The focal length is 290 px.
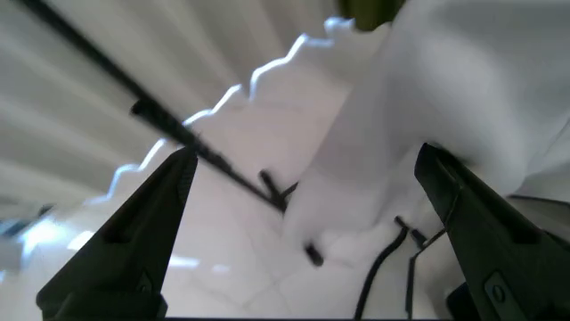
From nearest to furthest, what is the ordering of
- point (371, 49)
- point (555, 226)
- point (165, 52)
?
point (555, 226)
point (165, 52)
point (371, 49)

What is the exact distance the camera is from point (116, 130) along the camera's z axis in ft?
3.84

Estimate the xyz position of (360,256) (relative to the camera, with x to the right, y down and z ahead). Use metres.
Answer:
(0.258, 0.313, 0.956)

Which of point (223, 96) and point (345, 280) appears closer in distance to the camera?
point (345, 280)

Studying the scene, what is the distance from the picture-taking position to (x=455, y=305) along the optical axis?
2.050 ft

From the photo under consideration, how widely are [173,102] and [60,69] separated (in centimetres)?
43.3

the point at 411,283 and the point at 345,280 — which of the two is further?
the point at 345,280

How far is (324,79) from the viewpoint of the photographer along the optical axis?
1.26m

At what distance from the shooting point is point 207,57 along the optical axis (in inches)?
45.63

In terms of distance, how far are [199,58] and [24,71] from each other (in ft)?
1.82

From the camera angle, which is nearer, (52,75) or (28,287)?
(52,75)

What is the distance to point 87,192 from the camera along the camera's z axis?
1287mm

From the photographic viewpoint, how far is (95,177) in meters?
1.28

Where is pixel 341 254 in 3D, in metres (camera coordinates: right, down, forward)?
(0.200, 0.313, 0.976)

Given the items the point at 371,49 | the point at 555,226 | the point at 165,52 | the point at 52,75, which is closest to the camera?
the point at 555,226

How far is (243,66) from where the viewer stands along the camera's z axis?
4.155ft

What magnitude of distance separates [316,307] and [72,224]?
1.19m

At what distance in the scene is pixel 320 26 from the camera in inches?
49.12

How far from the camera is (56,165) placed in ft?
3.67

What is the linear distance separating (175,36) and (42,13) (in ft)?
2.73

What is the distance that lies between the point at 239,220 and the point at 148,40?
724 mm

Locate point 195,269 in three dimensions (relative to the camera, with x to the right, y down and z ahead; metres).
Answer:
(-0.331, 0.410, 1.096)

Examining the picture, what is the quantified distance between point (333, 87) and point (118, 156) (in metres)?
0.99
